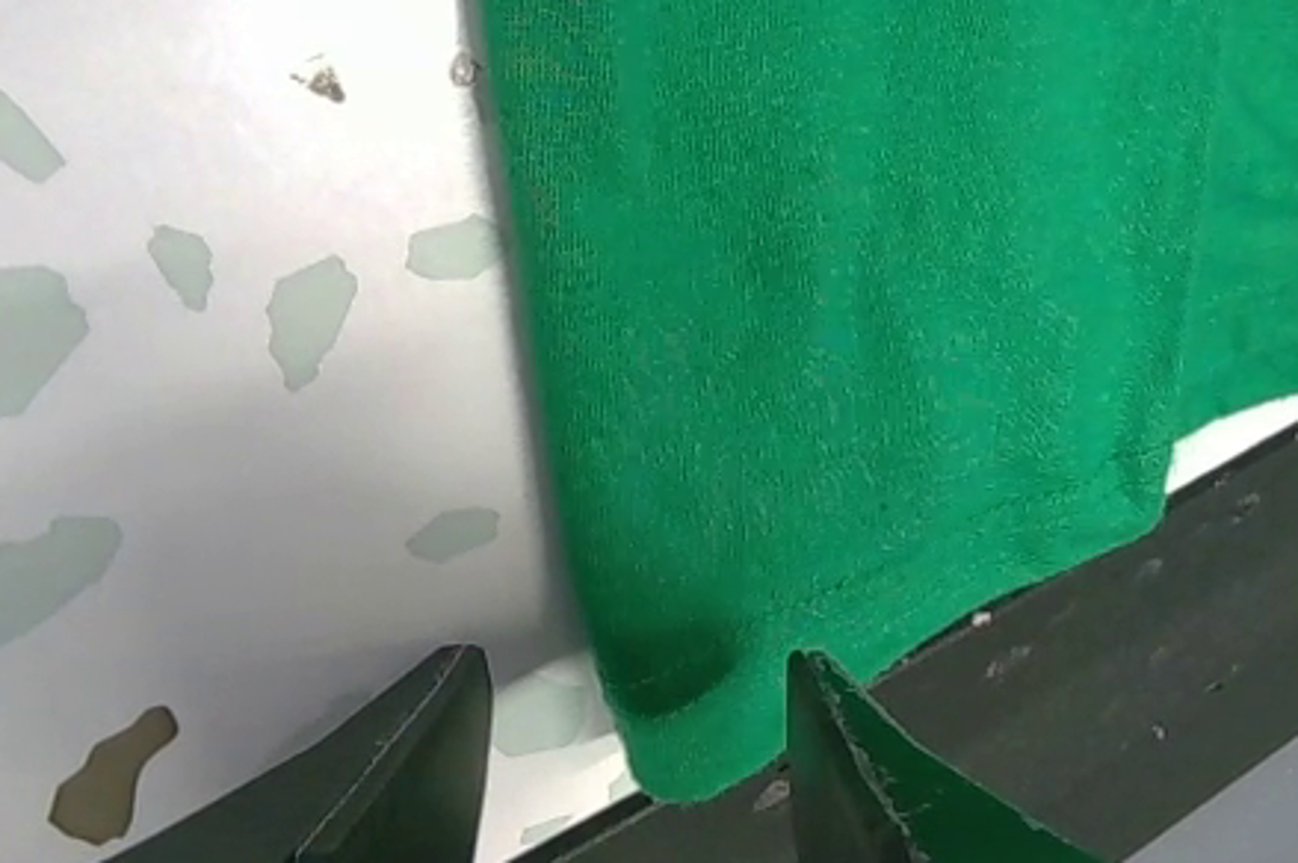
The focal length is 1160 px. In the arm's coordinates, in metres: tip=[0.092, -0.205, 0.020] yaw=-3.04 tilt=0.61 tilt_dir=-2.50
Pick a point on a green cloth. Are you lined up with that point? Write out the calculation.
Green cloth: pixel (994, 122)
Where the gripper would land if lowered straight down: (603, 635)
Offset right in the picture ≈ 0.061 m
Offset up in the picture ≈ 0.060 m
Picture right, in the arm's axes = (cos(yaw), sin(yaw)) = (cos(-3.04), sin(-3.04)) = (-0.995, -0.101)
Picture up, in the arm's axes = (-sin(yaw), cos(yaw)) = (0.101, -0.995)
Move = offset right · picture right + offset up · picture up = 0.061 · (-0.995, -0.101) + 0.060 · (0.101, -0.995) = (-0.055, -0.066) m
New position = tip + move = (0.092, -0.205) + (-0.055, -0.066) = (0.037, -0.271) m
Distance to move = √((-0.055)² + (-0.066)²) = 0.086 m
Lined up (within 0.02 m)? 0.086 ≥ 0.02, so no
